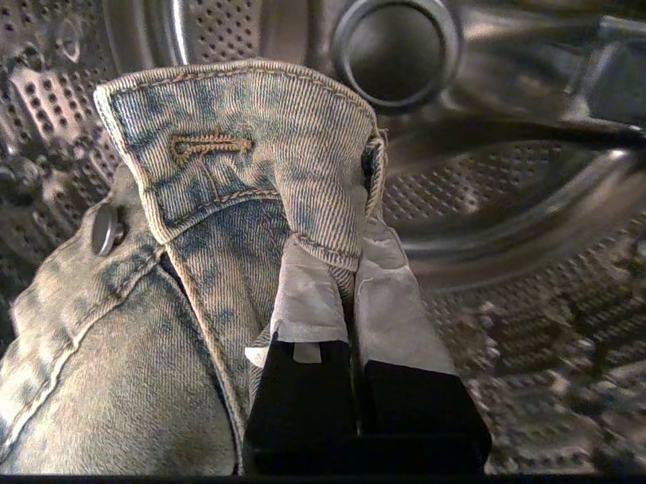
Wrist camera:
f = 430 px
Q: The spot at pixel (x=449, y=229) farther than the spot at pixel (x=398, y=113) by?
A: Around 75mm, I think.
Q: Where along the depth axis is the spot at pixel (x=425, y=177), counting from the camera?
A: 534mm from the camera.
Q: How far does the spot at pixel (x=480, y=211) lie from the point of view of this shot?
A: The depth is 533mm.
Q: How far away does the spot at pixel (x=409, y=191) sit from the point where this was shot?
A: Roughly 547mm from the viewpoint.
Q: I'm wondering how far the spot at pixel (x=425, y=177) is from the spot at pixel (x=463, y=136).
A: The distance is about 65mm.
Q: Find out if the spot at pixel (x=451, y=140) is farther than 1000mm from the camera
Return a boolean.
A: false
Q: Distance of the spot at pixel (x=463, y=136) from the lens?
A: Approximately 499mm.
